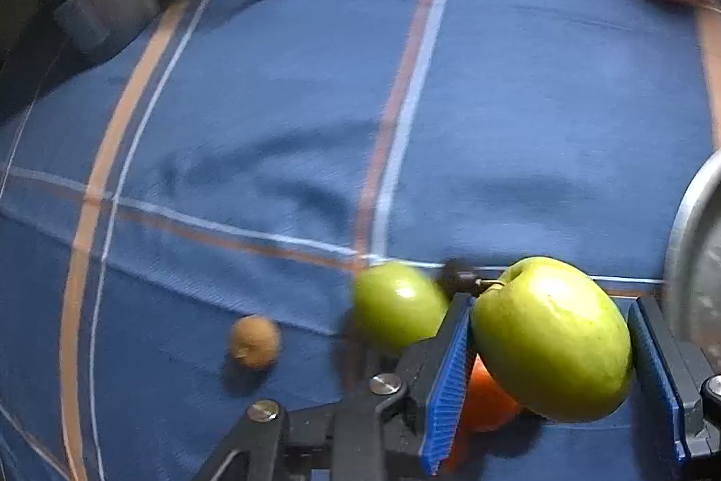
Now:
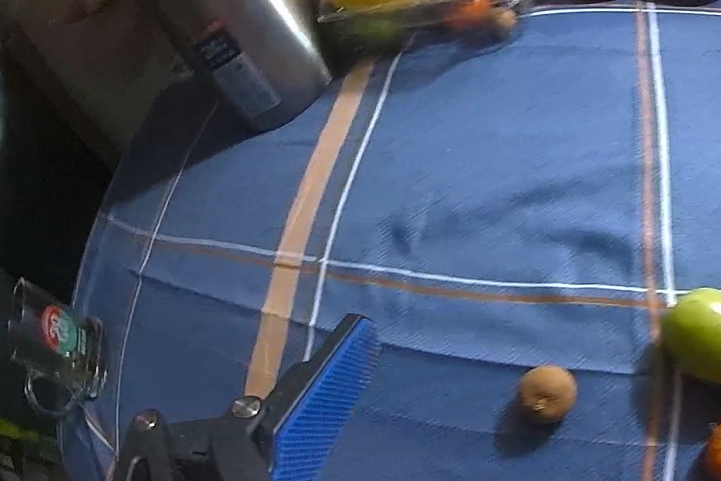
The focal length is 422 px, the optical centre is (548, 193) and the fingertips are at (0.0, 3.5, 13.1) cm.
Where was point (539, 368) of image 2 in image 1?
[248, 318]
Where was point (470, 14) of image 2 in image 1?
out of view
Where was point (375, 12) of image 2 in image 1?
out of view
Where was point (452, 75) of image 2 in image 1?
[247, 15]
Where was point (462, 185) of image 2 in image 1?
[225, 130]
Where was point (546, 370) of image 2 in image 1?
[252, 321]
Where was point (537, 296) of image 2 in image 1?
[260, 246]
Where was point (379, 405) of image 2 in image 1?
[144, 338]
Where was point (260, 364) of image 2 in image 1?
[70, 295]
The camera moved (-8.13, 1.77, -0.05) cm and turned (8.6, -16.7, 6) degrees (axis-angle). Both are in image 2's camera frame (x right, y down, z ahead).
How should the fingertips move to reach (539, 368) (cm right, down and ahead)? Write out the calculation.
Match in image 1: (248, 318)
Lens distortion: too large to triangulate
Depth ~ 17.6 cm
Right of the camera ~ -0.4 cm
Down from the camera ~ 7.8 cm
From the fingertips = (right, down, depth) - fingertips = (-0.4, 7.8, 17.6) - (0.0, 3.5, 13.1) = (-0.4, 4.3, 4.5) cm
Is that point where the fingertips would close? no
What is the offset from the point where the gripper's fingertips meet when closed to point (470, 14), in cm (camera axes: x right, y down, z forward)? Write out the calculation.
Match in image 1: out of view, so can't triangulate
Depth ~ 29.9 cm
Right of the camera ~ -6.0 cm
Down from the camera ~ -13.7 cm
From the fingertips = (right, down, depth) - fingertips = (-6.0, -13.7, 29.9) - (0.0, 3.5, 13.1) = (-6.0, -17.2, 16.8) cm
Is that point where the fingertips would close? no
